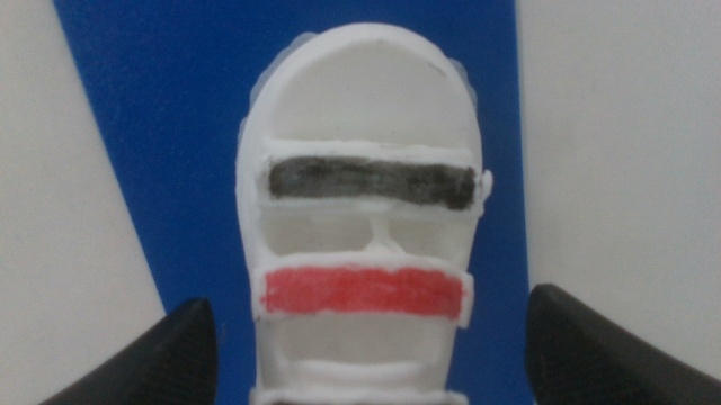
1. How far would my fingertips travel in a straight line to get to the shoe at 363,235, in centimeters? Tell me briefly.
The distance separating the shoe at 363,235 from the fingertips is 3.2 cm.
